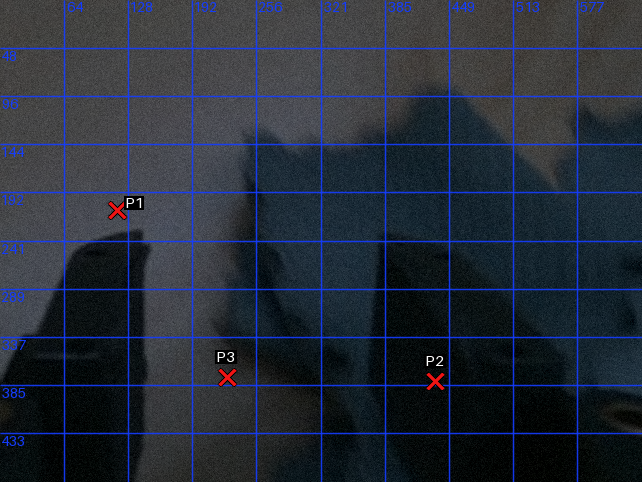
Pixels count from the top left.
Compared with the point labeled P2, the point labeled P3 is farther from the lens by 6.0 cm.
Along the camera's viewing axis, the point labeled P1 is 15.3 cm out.
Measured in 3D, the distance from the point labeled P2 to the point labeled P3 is 6.8 cm.
